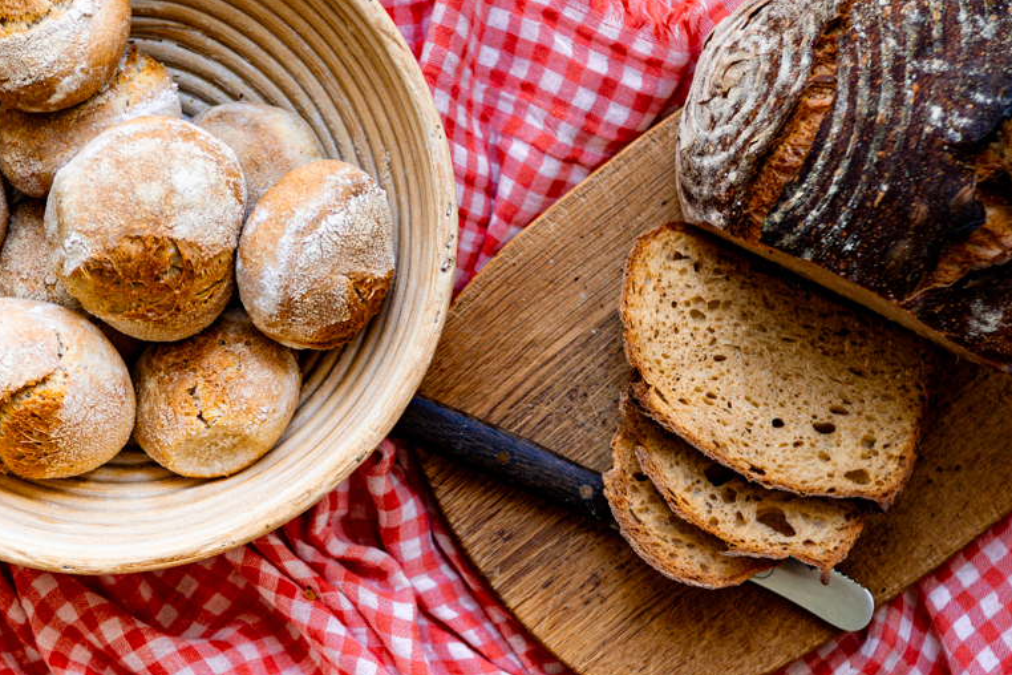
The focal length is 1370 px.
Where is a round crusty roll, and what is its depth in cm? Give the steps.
Pixel: (148, 226)
Endpoints: (145, 338), (150, 117)
Span in pixels = √((150 - 145)² + (338 - 117)²) = 221 px
Real span ≈ 8.7 cm
Distance = focal length × real span / span in pixels = 1370 × 8.7 / 221 = 53.9 cm
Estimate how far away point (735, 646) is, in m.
0.654
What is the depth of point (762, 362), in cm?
62.6
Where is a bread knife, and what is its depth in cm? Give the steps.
Pixel: (592, 500)
Endpoints: (401, 416), (871, 615)
Span in pixels = √((871 - 401)² + (615 - 416)²) = 510 px
Real span ≈ 23.6 cm
Distance = focal length × real span / span in pixels = 1370 × 23.6 / 510 = 63.4 cm
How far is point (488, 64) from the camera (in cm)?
65.3
